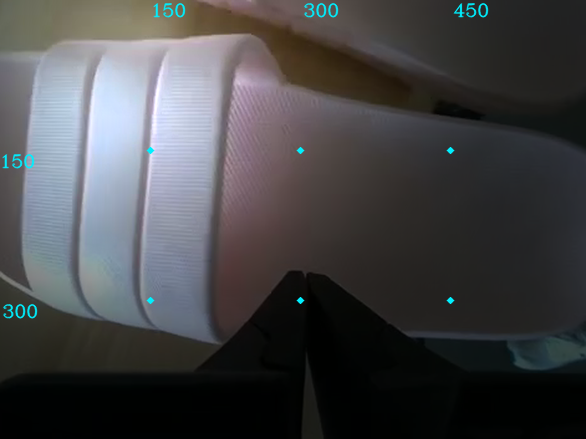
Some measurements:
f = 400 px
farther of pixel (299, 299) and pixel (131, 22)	Pixel (131, 22)
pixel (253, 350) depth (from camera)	6.3 cm
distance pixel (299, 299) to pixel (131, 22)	15.6 cm
